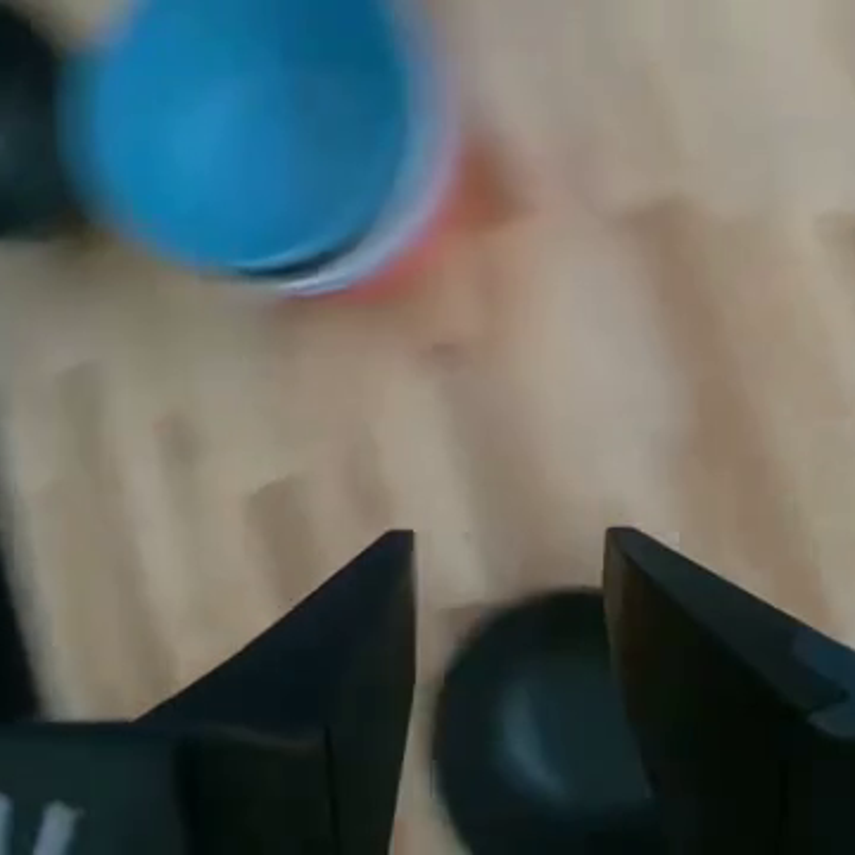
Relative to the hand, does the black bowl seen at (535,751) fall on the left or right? right
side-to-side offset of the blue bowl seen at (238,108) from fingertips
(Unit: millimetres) 117 millimetres left
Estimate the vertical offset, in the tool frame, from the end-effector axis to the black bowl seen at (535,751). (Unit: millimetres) 238 millimetres down
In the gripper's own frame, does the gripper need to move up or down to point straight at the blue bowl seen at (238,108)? up
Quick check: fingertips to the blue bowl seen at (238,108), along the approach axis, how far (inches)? approximately 12.7 inches
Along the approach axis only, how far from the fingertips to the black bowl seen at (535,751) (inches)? approximately 8.5 inches
